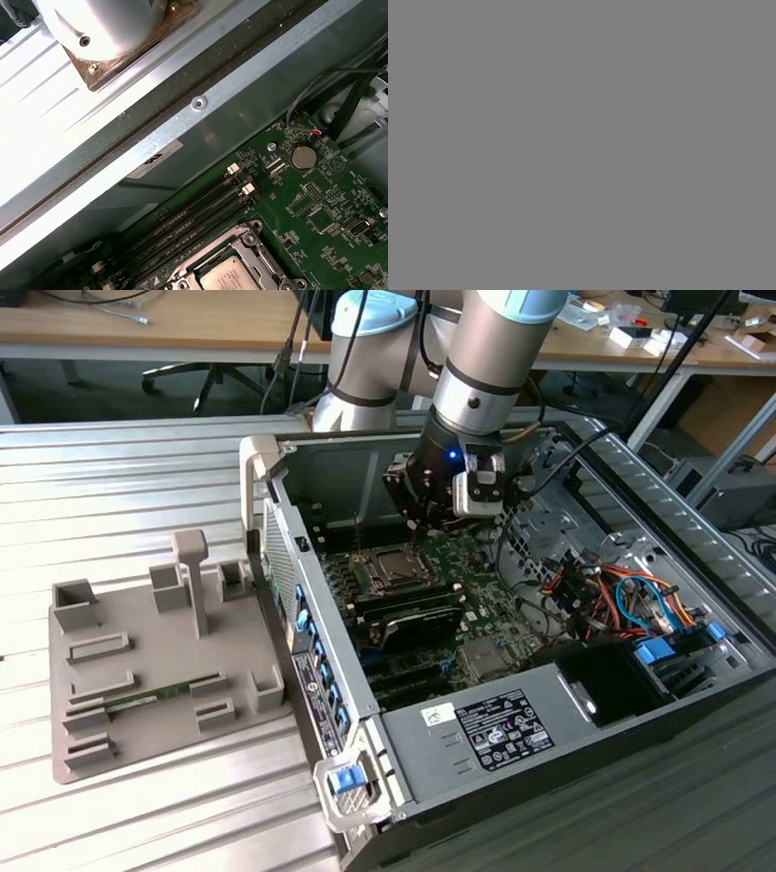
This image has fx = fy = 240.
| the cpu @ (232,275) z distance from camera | 7.3 inches |
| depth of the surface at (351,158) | 7.5 inches |
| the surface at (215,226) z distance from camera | 7.7 inches |
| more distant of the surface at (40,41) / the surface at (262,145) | the surface at (40,41) |
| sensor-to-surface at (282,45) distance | 3.1 inches |
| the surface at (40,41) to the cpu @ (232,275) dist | 11.8 inches |
